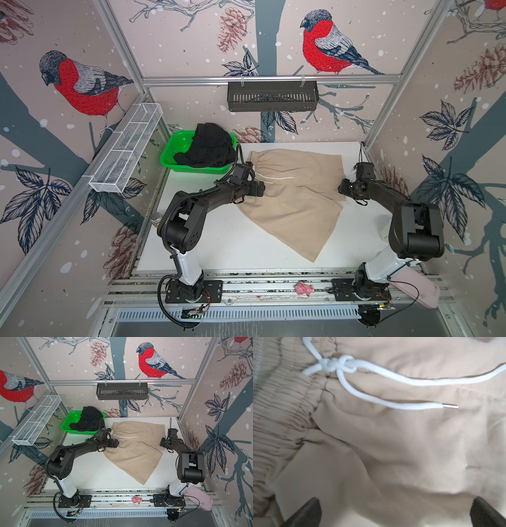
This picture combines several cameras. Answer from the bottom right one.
Input: Calculate the tool-frame translation, excluding approach, that aligns the gripper with the gathered waistband at (253, 424). Round it.
Output: Left: 11 centimeters and up: 3 centimeters.
Input: Tell me how much farther the gripper must advance to line up with the gathered waistband at (253, 424). Round it.
Output: 5 centimeters.
